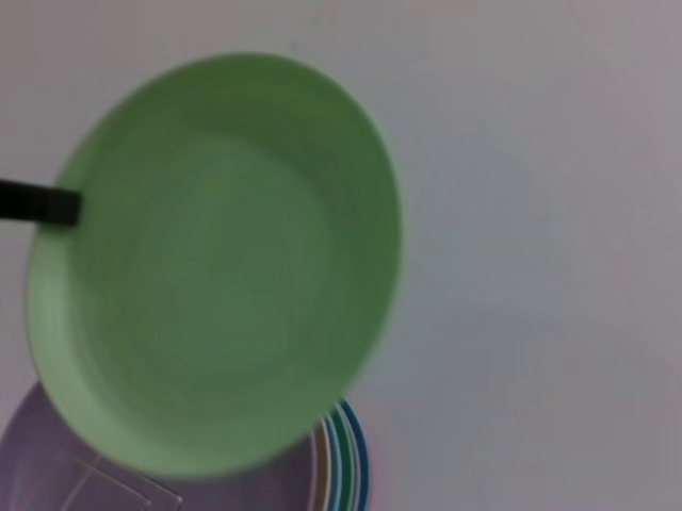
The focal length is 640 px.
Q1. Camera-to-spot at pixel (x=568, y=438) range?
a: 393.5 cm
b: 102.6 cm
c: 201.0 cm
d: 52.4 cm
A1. d

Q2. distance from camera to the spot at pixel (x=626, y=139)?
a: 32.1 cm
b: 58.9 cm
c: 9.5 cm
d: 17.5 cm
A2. b

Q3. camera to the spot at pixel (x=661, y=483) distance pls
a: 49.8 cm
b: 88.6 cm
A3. a

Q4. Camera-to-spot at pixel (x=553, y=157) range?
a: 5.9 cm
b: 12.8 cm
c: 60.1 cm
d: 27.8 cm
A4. c

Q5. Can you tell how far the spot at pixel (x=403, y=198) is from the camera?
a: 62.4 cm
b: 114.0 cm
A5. a

